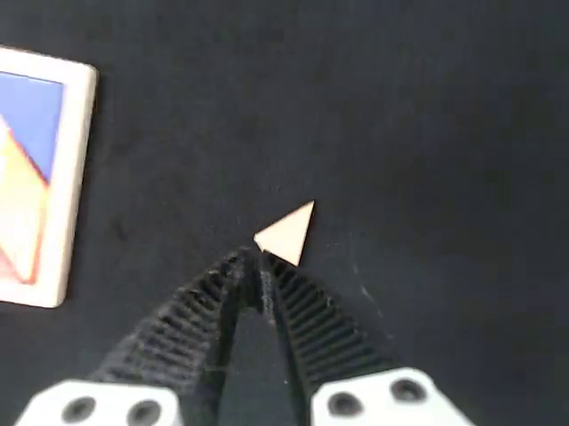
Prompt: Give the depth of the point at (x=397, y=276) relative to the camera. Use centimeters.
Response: 22.2 cm

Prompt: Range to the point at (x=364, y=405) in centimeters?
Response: 7.3 cm

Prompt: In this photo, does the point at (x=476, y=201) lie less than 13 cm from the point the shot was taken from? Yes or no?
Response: No

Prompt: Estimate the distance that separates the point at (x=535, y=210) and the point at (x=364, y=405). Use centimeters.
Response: 20.0 cm

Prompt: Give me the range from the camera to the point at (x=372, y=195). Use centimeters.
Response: 21.7 cm

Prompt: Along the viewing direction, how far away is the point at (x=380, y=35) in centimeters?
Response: 21.2 cm

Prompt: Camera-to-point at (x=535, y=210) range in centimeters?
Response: 22.5 cm

